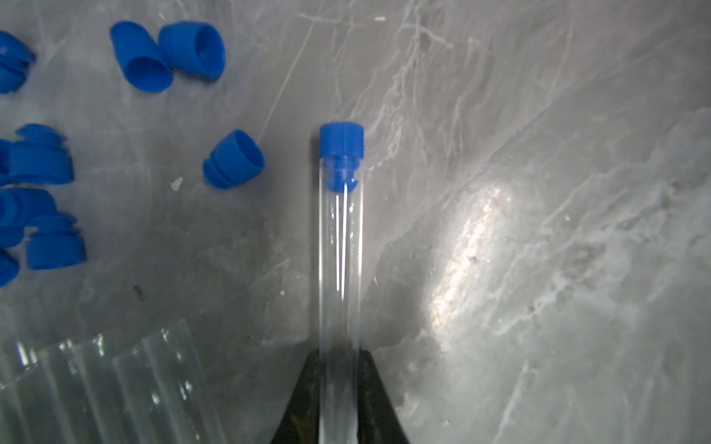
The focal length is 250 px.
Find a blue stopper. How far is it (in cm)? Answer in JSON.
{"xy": [146, 71], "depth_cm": 9.6}
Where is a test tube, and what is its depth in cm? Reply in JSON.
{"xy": [341, 134], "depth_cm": 8.8}
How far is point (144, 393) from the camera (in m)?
0.109
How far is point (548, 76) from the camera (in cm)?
8.8
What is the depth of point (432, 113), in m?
0.092
